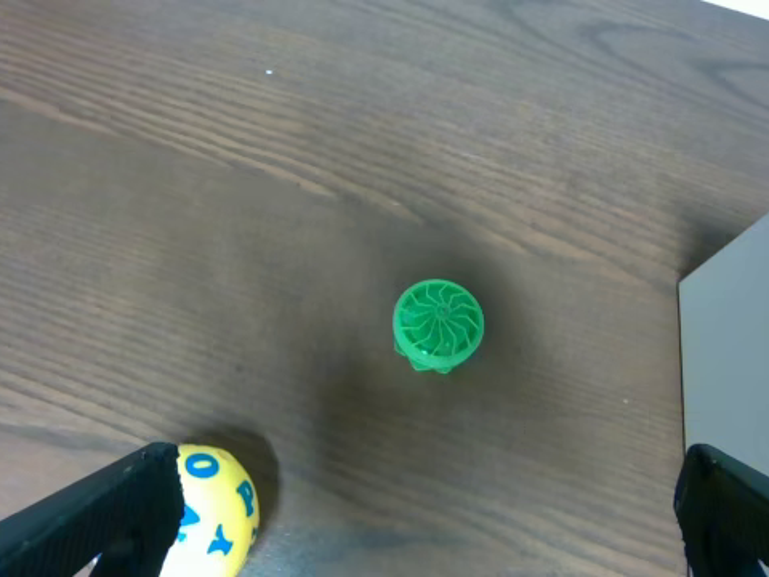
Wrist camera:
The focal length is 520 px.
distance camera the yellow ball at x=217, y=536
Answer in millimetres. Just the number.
205

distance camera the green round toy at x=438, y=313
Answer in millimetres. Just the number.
295

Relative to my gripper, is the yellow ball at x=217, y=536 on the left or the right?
left

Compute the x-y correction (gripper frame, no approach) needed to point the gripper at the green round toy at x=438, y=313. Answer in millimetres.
9 right and 70 down

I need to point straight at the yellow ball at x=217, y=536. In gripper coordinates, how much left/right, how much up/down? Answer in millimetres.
81 left and 106 down

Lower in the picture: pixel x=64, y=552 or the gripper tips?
pixel x=64, y=552

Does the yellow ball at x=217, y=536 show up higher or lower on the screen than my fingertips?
lower

